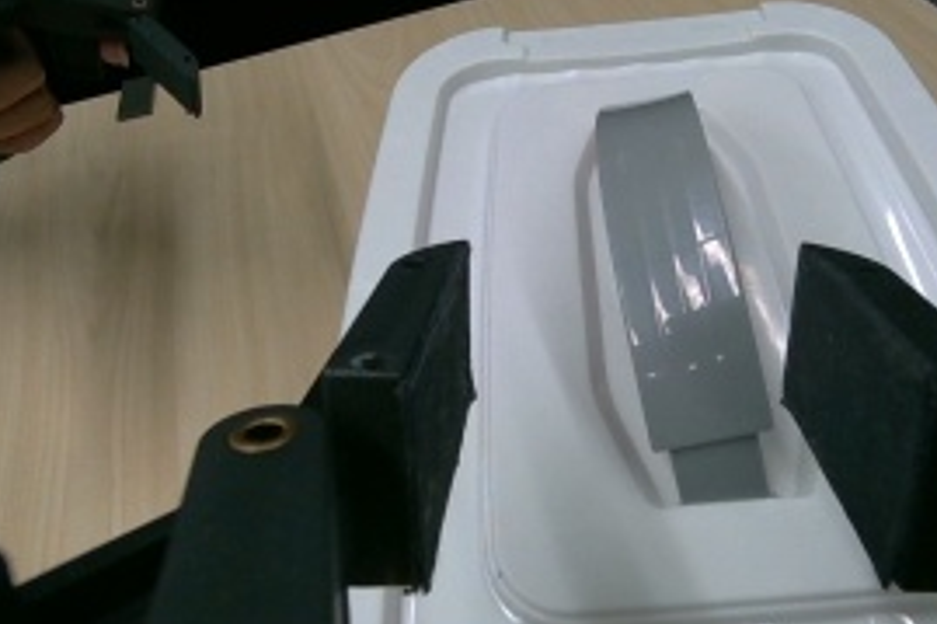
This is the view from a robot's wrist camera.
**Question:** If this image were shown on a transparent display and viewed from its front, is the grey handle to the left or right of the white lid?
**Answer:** right

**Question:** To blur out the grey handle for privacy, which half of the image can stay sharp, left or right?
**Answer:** left

